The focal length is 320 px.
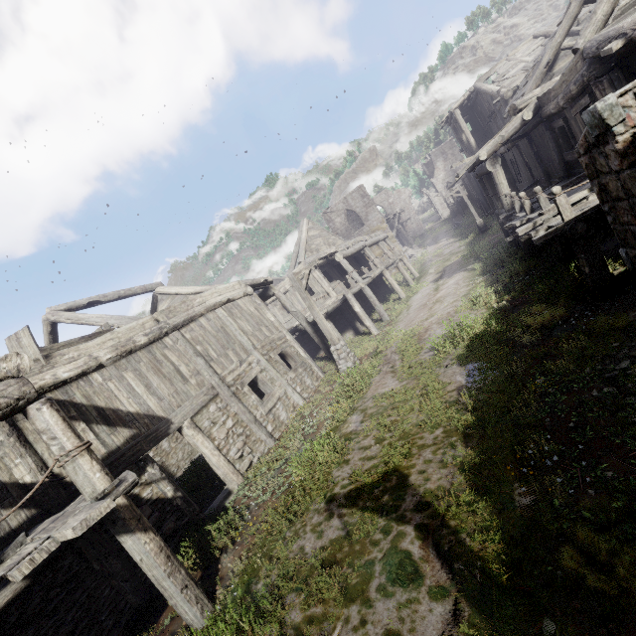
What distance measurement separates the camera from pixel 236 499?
28.2 ft

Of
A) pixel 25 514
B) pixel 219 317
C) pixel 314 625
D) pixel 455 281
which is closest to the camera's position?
pixel 314 625

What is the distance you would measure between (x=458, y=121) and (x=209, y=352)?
29303 millimetres

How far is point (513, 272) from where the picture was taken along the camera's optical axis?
1202cm

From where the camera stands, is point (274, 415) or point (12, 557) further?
point (274, 415)

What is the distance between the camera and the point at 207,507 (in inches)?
363

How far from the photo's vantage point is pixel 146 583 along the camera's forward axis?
259 inches

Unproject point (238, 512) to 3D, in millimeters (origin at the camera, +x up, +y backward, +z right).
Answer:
(-4790, -7840, -1948)

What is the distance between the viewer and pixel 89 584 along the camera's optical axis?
604cm

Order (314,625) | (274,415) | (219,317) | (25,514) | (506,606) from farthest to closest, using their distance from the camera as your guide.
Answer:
(219,317)
(274,415)
(25,514)
(314,625)
(506,606)

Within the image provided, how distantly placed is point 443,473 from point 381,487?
1197mm

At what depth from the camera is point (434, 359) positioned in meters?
8.77

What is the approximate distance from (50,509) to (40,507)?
17cm

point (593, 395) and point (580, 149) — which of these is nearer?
point (593, 395)

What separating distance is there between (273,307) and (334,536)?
1891 centimetres

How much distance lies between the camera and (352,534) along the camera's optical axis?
483 centimetres

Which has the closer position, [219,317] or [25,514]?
[25,514]

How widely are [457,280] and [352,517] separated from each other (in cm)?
1433

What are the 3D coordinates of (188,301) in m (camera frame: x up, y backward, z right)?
(0.60, -11.59, -4.73)

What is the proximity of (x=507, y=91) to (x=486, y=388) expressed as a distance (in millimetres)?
24358

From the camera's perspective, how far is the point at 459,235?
35625mm

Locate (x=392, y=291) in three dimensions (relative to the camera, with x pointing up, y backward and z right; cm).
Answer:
(237, -2858, 665)

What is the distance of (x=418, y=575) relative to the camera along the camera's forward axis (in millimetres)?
3621
